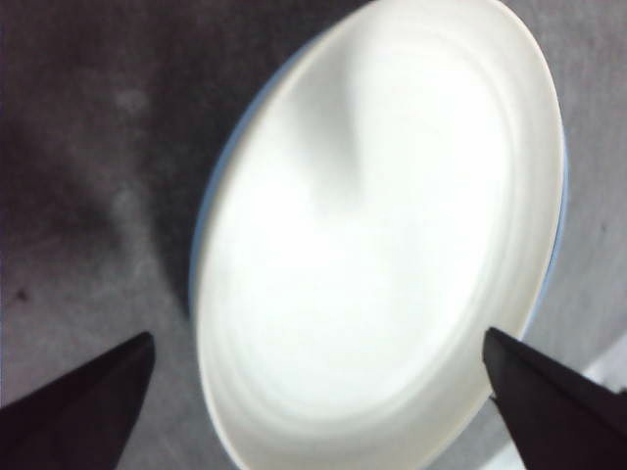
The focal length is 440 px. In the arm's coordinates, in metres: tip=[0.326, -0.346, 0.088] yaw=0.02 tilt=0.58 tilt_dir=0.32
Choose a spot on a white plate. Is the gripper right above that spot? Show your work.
White plate: pixel (382, 245)
Spot straight below the gripper: (253, 294)
Gap right in the image ≈ 0.062 m
Gap up in the image ≈ 0.011 m
Image right, in the arm's axes = (cos(yaw), sin(yaw)) = (cos(0.02), sin(0.02)) = (1.000, 0.020)
Image up, in the arm's axes = (-sin(yaw), cos(yaw)) = (-0.020, 1.000)
Move = gap right × image right + gap up × image up = 0.062 × (1.000, 0.020) + 0.011 × (-0.020, 1.000) = (0.062, 0.012) m
New position = tip + move = (0.326, -0.346) + (0.062, 0.012) = (0.388, -0.334) m
Length of the move = √(0.062² + 0.012²) = 0.063 m
Lined up (within 0.02 m)? 0.063 ≥ 0.02, so no
